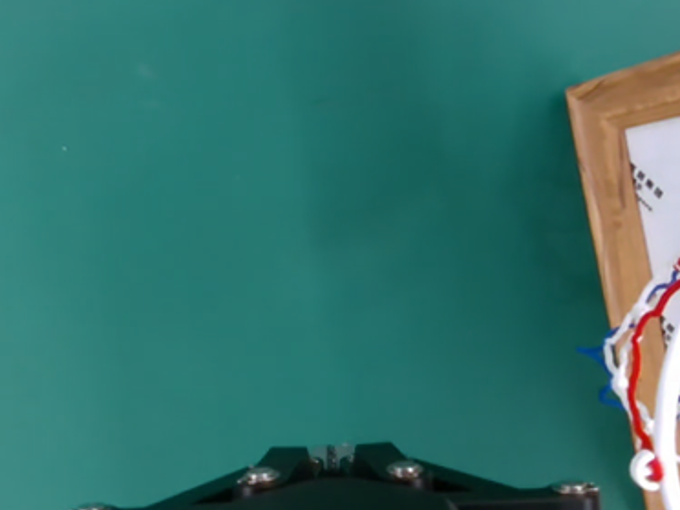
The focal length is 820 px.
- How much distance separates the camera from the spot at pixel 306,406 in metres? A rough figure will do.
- About 0.48 meters
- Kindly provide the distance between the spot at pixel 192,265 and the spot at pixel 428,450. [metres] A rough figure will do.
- About 0.17 meters
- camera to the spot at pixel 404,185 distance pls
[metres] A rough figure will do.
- About 0.47 meters
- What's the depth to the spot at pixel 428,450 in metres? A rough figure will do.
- About 0.48 meters
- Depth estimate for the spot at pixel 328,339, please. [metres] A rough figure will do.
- About 0.48 meters
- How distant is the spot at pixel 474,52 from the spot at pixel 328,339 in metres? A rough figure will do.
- About 0.18 meters
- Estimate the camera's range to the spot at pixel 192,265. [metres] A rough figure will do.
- About 0.47 meters
